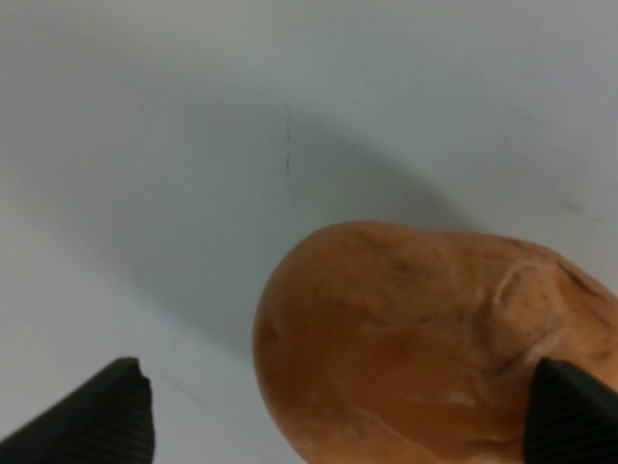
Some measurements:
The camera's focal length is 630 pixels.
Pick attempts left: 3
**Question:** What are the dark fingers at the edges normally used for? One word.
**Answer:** Gripping

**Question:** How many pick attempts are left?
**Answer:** There are 3 pick attempts left.

**Question:** Who's farther from the camera here, point column 538, row 291 or point column 480, row 192?
**Answer:** point column 480, row 192

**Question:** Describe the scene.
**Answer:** A rounded, orange-brown object lies on a plain, pale grey surface. Dark, blurry gripper fingers show at the lower left and lower right edges, and a soft shadow falls across the surface.

**Question:** How far does point column 152, row 91 lie from the point of view of this shot, in mm?
**Answer:** 190

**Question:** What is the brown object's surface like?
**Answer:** Slightly shiny, with creases and dents

**Question:** I'd like the distance from the camera to the point at column 437, row 324. [mm]
**Answer:** 122

**Question:** How distant is point column 293, row 83 from the point at column 437, row 324, in mm?
**Answer:** 93

